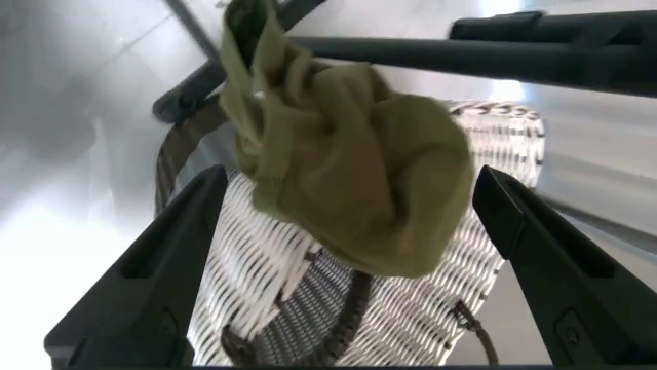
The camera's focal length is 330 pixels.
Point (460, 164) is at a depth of 18.0 cm.
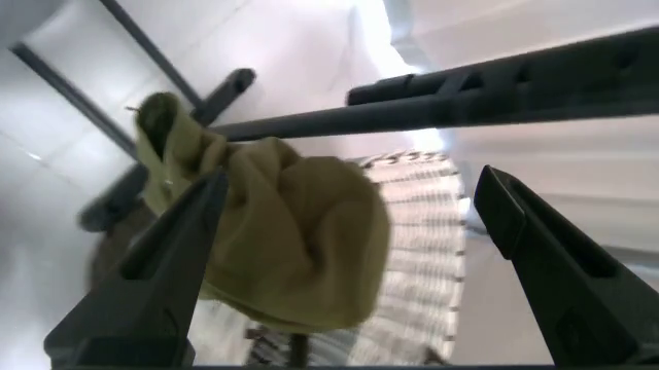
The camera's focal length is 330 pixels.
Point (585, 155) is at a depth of 95.0 cm.
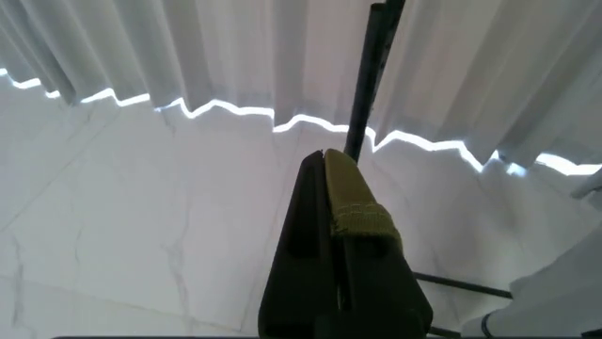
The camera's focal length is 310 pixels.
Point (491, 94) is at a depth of 107.5 cm.
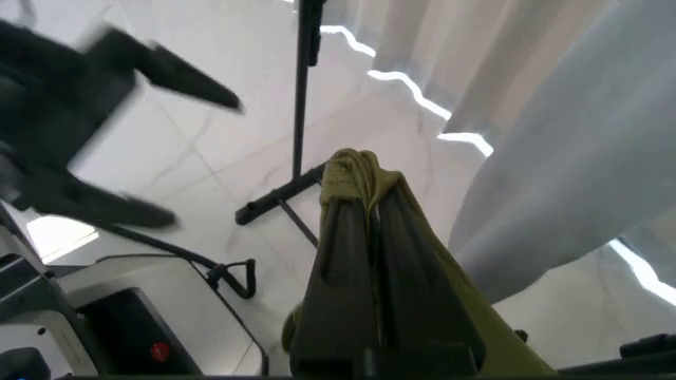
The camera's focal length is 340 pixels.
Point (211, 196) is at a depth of 101.7 cm.
